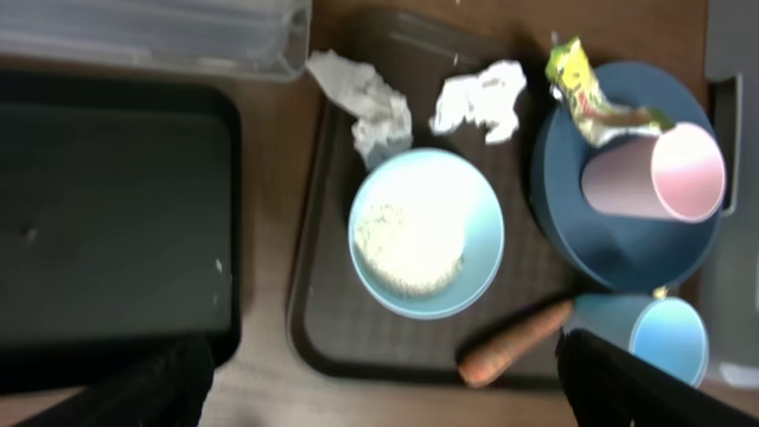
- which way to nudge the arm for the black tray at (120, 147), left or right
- left
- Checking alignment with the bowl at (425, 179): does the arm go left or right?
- right
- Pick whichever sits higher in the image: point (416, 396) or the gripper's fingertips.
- the gripper's fingertips
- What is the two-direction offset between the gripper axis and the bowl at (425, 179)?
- right: 3.3 cm, down: 3.4 cm
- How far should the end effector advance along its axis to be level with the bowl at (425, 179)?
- roughly 20.7 cm
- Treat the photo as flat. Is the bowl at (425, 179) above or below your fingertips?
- above
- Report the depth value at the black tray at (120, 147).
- roughly 26.7 cm
